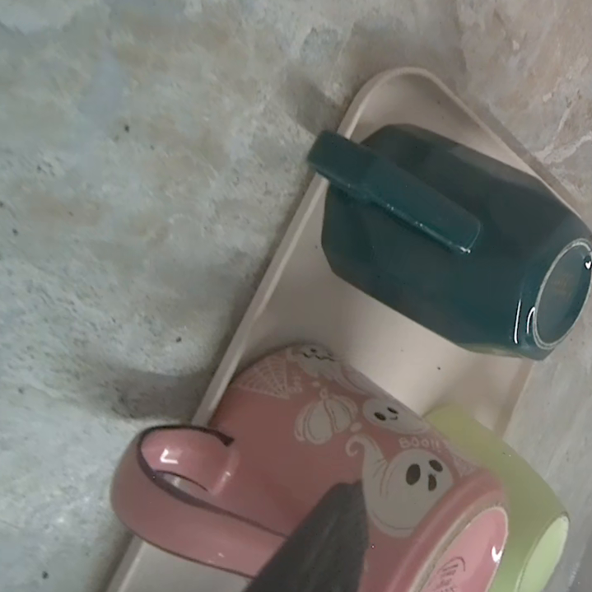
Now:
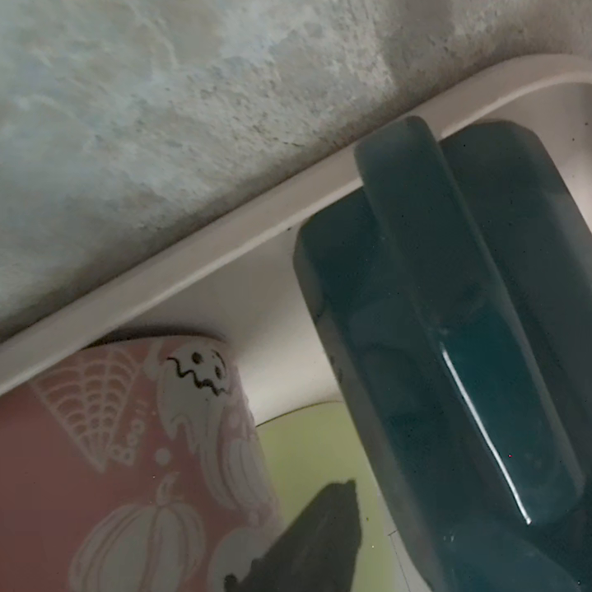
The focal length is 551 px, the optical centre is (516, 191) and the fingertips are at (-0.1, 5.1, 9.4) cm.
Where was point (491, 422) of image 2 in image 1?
[416, 217]
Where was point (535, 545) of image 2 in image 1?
[480, 266]
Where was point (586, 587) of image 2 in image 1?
[509, 263]
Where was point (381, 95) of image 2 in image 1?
[313, 146]
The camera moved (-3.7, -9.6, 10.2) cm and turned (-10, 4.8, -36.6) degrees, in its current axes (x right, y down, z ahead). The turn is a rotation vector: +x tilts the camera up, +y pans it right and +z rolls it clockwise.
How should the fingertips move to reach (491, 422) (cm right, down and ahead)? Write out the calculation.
In image 1: (416, 217)
Lens distortion: small
With the camera's turn undone = (416, 217) rotated by (10, -4.8, 36.6) degrees = (403, 44)
Disparity in y = 44 − 422 = -378 px
Pixels from centre = 44 − 191 = -147 px
Depth = (focal length × move down − pixels from centre × move ahead) ÷ disparity = (551 × (-9.6) − (-147) × 10.2) ÷ (-378) = (-5289.6 − (-1499.4)) ÷ (-378) = -3790.2 ÷ (-378) = 10.0 cm
Right of the camera ≈ -0.4 cm
Down from the camera ≈ 3.9 cm
From the fingertips = (right, down, depth) − fingertips = (-0.4, 3.9, 10.0) − (-0.1, 5.1, 9.4) = (-0.3, -1.2, 0.6) cm
Between the fingers? maybe
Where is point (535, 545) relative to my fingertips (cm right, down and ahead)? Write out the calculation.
In image 1: (480, 266)
Lens distortion: small
With the camera's turn undone = (480, 266) rotated by (10, -4.8, 36.6) degrees = (428, 125)
Disparity in y = 125 − 545 = -420 px
Pixels from centre = 125 − 191 = -66 px
Depth = (focal length × move down − pixels from centre × move ahead) ÷ disparity = (551 × (-9.6) − (-66) × 10.2) ÷ (-420) = (-5289.6 − (-673.2)) ÷ (-420) = -4616.4 ÷ (-420) = 11.0 cm
Right of the camera ≈ 0.4 cm
Down from the camera ≈ 6.6 cm
From the fingertips = (right, down, depth) − fingertips = (0.4, 6.6, 11.0) − (-0.1, 5.1, 9.4) = (0.5, 1.5, 1.6) cm
Between the fingers? no
